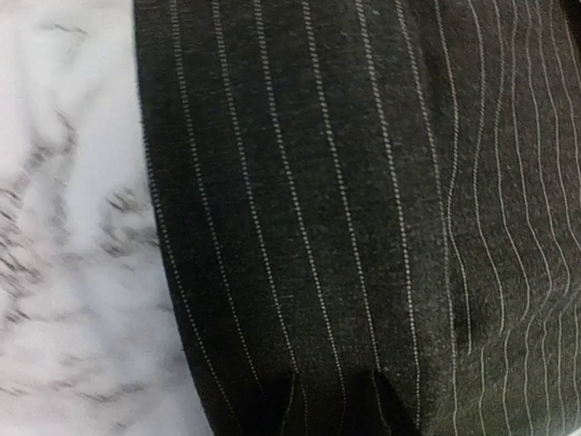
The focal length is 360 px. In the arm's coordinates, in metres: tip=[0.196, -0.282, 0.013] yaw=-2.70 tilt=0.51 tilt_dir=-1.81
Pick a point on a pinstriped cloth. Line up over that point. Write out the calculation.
Pinstriped cloth: at (407, 134)
Where the gripper would land: (335, 392)
Offset right in the picture ≈ 0.019 m
Offset up in the picture ≈ 0.072 m
Picture right, in the arm's axes = (cos(yaw), sin(yaw)) = (cos(-2.70), sin(-2.70)) = (-0.904, -0.427)
Picture up, in the arm's axes = (-sin(yaw), cos(yaw)) = (0.427, -0.904)
Move = offset right * picture right + offset up * picture up = 0.019 * (-0.904, -0.427) + 0.072 * (0.427, -0.904) = (0.014, -0.073) m
Target = tip + move = (0.196, -0.282) + (0.014, -0.073) = (0.210, -0.355) m
Length of the move = sqrt(0.014^2 + (-0.073)^2) = 0.074 m
Lined up to begin with (within 0.02 m)? 0.074 >= 0.02, so no
